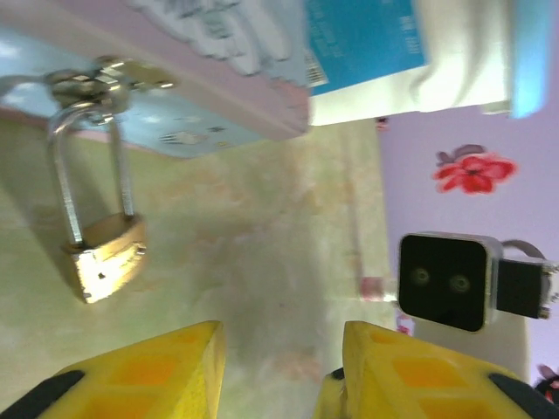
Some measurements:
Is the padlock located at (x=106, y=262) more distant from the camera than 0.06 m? Yes
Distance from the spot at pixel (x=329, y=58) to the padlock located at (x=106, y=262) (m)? I get 0.210 m.
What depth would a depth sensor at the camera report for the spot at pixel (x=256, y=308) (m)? That's 0.231 m.
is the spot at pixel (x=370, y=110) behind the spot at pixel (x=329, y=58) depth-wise Yes
